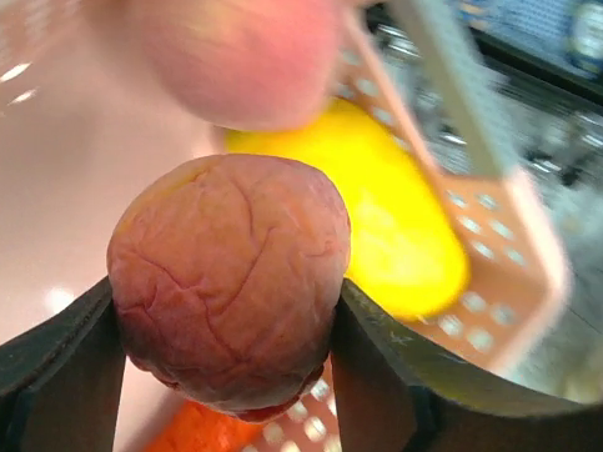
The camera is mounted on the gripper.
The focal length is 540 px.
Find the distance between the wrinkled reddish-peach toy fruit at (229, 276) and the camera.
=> Depth: 110 mm.
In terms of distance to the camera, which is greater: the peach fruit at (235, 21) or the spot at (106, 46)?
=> The spot at (106, 46), it's more distant.
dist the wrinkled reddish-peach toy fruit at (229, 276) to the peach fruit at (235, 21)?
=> It comes to 78 mm.
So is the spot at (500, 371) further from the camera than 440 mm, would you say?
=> No.
